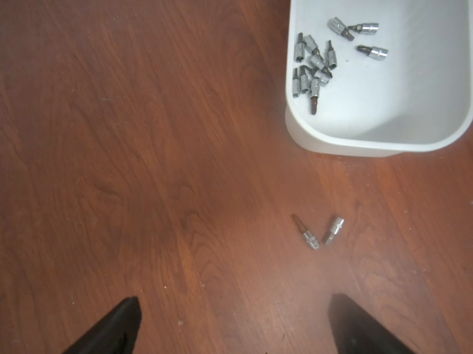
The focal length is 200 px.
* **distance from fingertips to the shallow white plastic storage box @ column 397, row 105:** 0.28 meters
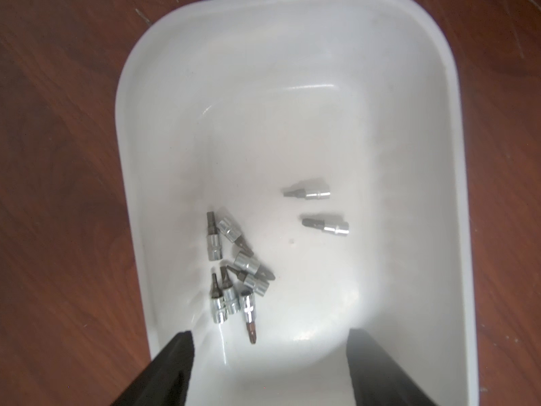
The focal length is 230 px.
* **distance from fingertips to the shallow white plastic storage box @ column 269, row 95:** 0.15 meters
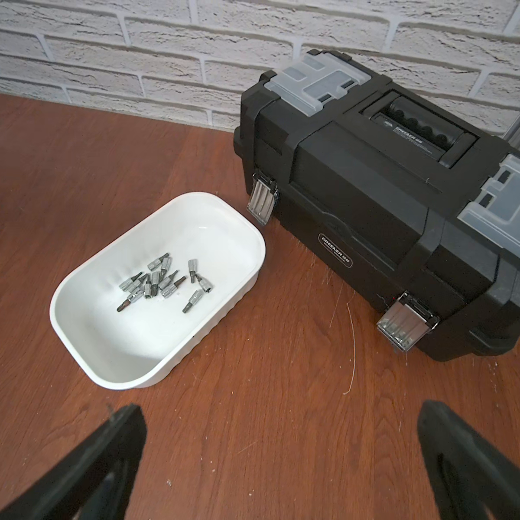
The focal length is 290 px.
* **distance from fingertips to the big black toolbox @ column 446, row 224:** 0.25 meters
